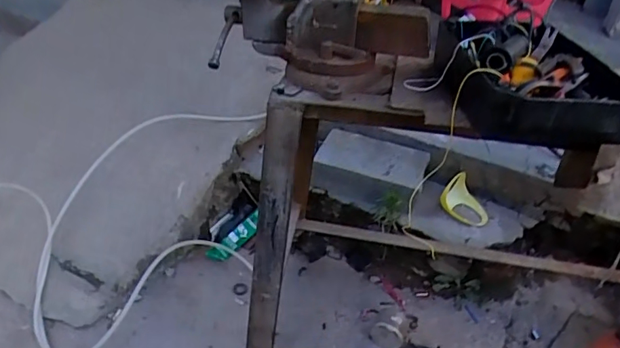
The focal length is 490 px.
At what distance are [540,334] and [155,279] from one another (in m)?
1.049

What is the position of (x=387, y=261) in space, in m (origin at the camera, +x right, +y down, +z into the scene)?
(0.229, 0.259, 1.450)

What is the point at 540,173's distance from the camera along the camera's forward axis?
57.26 inches

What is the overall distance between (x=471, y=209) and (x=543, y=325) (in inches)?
14.62

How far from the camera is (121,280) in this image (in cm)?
129.9

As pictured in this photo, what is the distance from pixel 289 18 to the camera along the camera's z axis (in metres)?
0.798

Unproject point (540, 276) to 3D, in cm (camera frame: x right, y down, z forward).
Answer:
(67.3, 29.9, 143.4)

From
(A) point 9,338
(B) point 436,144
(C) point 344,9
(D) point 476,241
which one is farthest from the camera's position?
(B) point 436,144

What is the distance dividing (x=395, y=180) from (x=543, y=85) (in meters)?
0.798

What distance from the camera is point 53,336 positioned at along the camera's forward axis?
1218 mm

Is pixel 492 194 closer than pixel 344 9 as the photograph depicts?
No

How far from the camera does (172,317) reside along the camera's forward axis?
1.286 m

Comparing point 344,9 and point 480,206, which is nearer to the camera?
point 344,9

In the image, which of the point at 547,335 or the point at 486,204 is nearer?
the point at 547,335

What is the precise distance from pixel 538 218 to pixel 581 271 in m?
0.244

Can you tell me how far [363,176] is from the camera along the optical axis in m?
1.454

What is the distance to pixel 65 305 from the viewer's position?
126.4 cm

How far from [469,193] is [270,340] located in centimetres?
75.7

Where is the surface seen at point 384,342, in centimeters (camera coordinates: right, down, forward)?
(18.4, 42.0, 122.1)

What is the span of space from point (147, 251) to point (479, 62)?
99.7 centimetres

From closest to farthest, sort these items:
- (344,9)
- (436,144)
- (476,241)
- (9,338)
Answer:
(344,9) < (9,338) < (476,241) < (436,144)

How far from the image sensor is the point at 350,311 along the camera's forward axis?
4.381ft

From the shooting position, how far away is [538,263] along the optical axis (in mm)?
1301
